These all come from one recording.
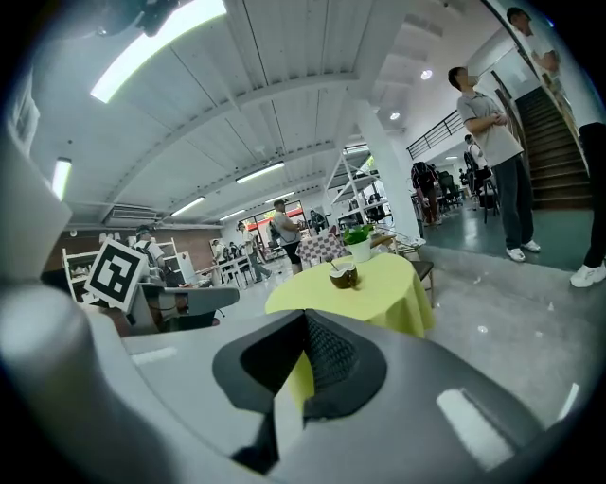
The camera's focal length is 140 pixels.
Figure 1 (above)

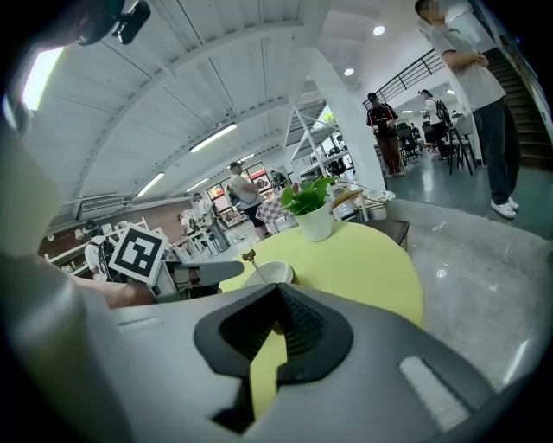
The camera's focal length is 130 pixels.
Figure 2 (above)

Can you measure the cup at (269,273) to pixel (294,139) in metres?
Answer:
3.25
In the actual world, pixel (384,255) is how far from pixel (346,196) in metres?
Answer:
0.75
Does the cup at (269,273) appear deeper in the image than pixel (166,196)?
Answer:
No
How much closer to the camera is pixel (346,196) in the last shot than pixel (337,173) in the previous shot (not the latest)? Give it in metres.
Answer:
1.74
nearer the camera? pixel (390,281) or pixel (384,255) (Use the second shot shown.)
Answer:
pixel (390,281)
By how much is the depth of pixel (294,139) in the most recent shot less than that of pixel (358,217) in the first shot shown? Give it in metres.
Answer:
0.90
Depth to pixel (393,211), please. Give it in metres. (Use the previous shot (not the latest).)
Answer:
1.83
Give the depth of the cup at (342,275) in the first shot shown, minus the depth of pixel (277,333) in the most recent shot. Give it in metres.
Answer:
0.28
